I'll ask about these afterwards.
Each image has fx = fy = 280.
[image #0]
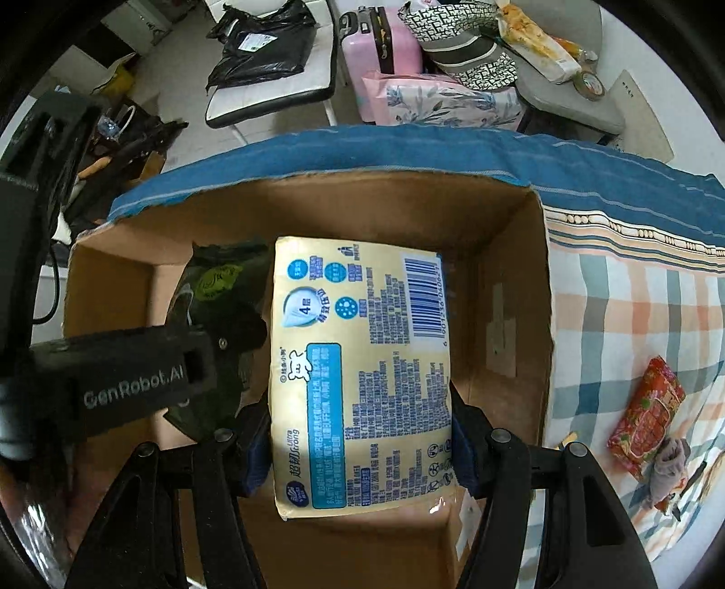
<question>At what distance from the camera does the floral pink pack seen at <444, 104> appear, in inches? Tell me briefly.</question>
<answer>25.6 in.</answer>
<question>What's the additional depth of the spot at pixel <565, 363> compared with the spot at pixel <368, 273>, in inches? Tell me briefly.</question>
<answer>Approximately 3.2 in.</answer>
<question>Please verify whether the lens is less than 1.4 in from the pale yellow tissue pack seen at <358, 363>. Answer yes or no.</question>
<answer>no</answer>
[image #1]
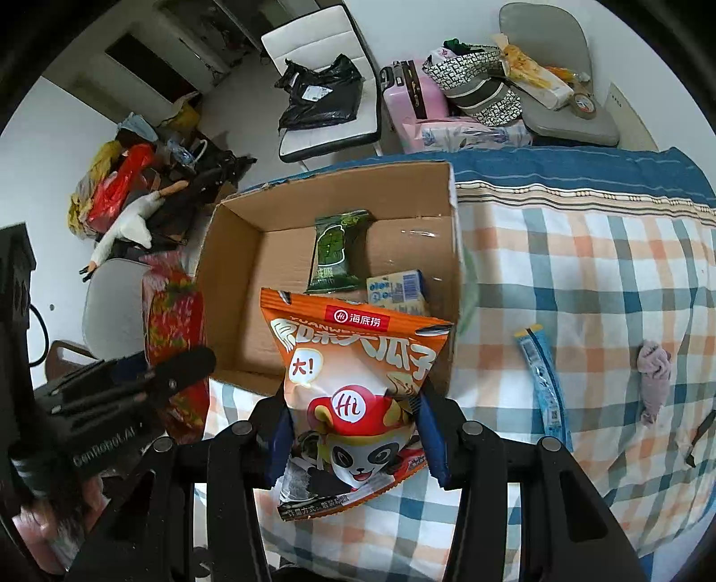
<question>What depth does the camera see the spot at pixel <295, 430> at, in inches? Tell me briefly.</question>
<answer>3.6 in, roughly.</answer>
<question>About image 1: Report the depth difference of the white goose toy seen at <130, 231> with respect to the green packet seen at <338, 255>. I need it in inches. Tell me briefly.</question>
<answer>30.5 in farther.</answer>
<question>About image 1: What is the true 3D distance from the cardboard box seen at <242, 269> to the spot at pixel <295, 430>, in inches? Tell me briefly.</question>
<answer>15.3 in or so.</answer>
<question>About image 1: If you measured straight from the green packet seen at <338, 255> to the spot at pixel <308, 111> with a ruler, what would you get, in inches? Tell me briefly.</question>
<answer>Just about 36.7 in.</answer>
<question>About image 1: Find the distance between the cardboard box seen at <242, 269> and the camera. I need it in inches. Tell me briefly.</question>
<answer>The depth is 16.9 in.</answer>
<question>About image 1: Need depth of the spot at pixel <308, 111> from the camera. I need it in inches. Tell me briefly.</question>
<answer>About 35.7 in from the camera.</answer>
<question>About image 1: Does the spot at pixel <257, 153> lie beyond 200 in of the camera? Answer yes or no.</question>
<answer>no</answer>
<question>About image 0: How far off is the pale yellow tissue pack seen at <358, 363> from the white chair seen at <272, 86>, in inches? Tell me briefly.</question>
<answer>About 34.7 in apart.</answer>
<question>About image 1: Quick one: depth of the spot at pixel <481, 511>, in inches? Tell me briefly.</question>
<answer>Depth: 1.7 in.</answer>
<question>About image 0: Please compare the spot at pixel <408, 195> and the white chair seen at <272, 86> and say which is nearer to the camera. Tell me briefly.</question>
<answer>The spot at pixel <408, 195>, I think.</answer>
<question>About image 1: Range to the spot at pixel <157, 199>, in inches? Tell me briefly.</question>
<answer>It's roughly 49.9 in from the lens.</answer>
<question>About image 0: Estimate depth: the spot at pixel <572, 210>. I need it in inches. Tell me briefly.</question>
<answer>7.3 in or so.</answer>
